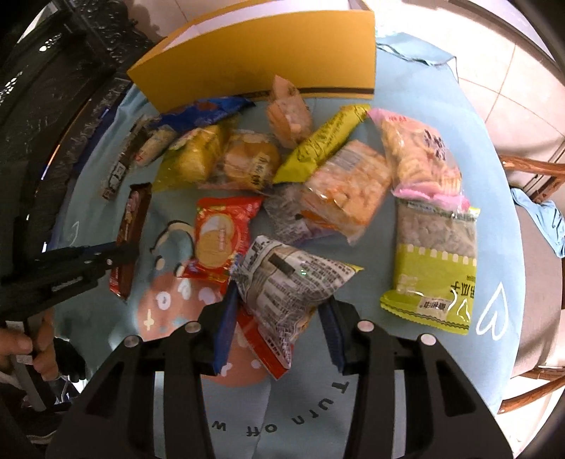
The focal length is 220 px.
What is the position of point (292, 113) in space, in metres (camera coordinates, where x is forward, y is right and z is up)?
(0.161, 0.010, 0.098)

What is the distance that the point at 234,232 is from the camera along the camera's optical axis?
0.167 m

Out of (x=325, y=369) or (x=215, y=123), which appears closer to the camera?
(x=325, y=369)

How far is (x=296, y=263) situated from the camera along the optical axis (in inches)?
3.68

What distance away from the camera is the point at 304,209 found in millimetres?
142

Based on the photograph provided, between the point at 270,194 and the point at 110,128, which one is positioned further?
the point at 110,128

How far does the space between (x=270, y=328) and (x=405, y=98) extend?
0.928ft

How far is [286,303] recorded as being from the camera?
90mm

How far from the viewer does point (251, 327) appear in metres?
0.105

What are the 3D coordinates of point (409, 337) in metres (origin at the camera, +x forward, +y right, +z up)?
(0.123, 0.094, -0.077)

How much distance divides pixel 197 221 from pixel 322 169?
4.43 inches

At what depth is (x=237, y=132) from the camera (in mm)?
209

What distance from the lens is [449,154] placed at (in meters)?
0.124

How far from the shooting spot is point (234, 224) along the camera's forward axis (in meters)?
0.169

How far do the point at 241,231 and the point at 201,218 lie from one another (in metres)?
0.040

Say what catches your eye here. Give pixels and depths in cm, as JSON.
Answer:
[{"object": "yellow box", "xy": [268, 53], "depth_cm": 17.5}]

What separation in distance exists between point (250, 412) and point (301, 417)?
4.2cm

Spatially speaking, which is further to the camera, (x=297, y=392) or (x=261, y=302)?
(x=297, y=392)
